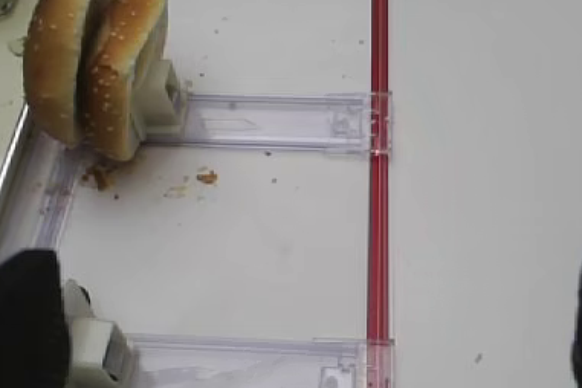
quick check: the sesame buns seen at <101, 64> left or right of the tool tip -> left
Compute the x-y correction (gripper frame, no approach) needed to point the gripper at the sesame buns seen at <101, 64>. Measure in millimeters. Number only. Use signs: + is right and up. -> -91, -26
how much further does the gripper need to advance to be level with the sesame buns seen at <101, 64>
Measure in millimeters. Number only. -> 199
